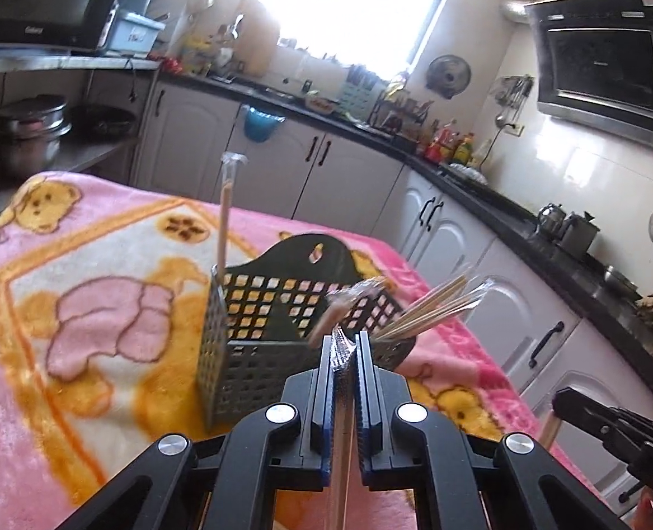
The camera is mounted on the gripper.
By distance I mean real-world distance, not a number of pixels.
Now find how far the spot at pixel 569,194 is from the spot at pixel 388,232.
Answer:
Approximately 88 cm
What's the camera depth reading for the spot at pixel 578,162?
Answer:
Approximately 119 cm
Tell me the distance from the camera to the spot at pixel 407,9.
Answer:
Approximately 177 cm
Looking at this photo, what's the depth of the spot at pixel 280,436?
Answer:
Approximately 7 cm
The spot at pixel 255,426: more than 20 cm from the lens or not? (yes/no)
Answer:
No
